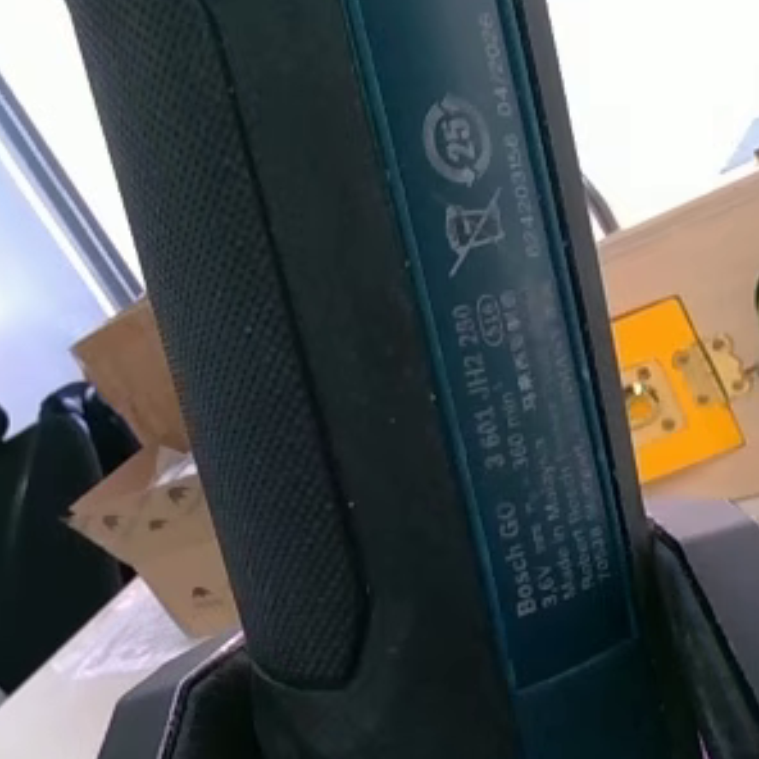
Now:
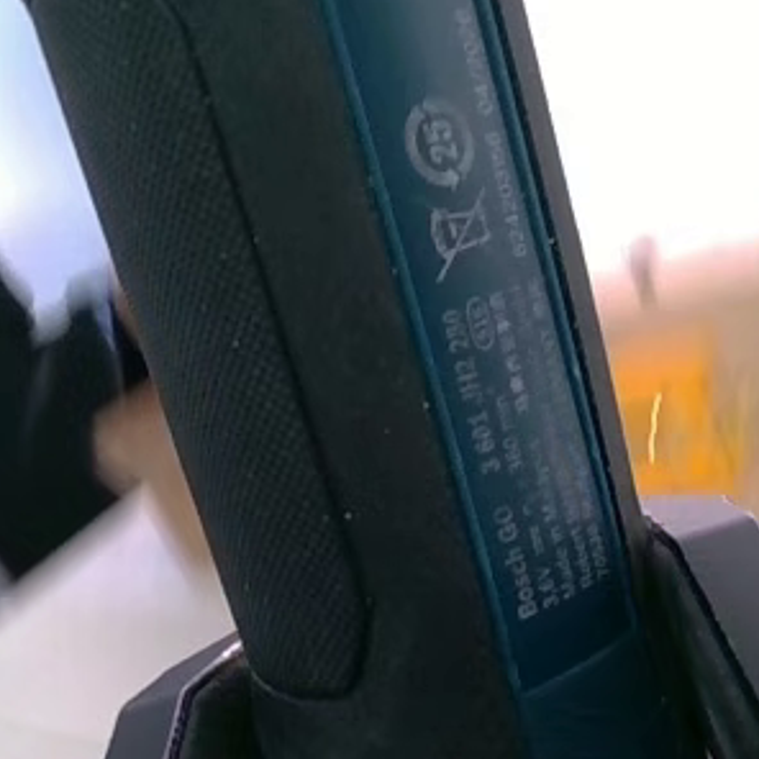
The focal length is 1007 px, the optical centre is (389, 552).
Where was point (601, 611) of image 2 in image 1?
on the gripper
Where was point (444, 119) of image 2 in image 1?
moved
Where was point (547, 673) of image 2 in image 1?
on the gripper
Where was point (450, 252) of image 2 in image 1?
moved
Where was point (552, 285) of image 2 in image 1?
on the gripper
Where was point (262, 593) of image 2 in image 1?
on the gripper
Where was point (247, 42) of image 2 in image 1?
on the gripper
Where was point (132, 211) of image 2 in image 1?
on the gripper
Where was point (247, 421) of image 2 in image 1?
on the gripper
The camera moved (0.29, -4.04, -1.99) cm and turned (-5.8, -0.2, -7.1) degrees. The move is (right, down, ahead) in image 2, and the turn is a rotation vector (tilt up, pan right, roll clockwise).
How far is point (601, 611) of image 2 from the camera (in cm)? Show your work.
In image 1: it moves with the camera, so can't triangulate
Estimated depth ≈ 7.2 cm
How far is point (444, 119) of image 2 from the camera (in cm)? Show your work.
In image 1: it moved, so can't triangulate
Estimated depth ≈ 6.2 cm
